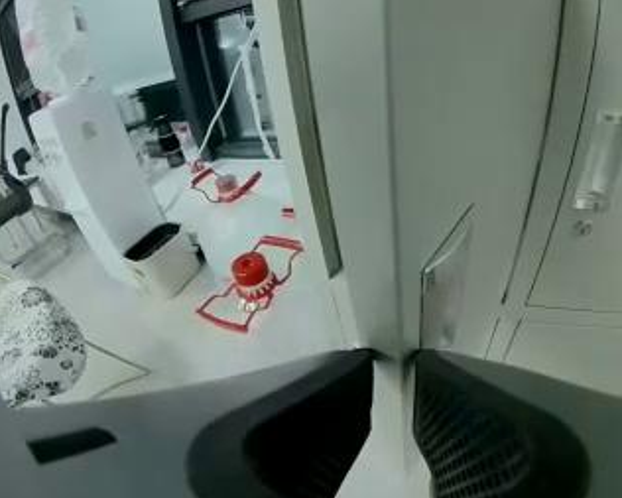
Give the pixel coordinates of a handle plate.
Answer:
(447, 276)

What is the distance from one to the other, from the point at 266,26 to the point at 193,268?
124.4cm

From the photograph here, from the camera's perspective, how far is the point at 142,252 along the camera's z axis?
1.28 metres

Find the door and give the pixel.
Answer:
(435, 8)

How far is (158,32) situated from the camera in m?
1.20

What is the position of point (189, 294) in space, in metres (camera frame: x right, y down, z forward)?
(-0.510, 0.193, 1.275)

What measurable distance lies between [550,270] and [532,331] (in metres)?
0.13

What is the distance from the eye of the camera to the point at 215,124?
1397mm

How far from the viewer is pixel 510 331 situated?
372 millimetres

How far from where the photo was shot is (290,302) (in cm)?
57.3

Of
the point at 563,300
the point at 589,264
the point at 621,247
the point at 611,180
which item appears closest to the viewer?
the point at 611,180

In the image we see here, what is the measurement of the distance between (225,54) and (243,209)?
0.89 meters

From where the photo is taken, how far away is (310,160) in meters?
0.35

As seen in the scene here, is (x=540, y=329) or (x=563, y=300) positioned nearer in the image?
(x=563, y=300)

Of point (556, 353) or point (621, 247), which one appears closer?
point (621, 247)

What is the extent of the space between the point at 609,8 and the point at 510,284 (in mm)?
323

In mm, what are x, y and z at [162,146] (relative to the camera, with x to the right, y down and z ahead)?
(-759, -481, 1427)

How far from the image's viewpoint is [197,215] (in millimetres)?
922

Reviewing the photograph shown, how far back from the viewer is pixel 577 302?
289 millimetres
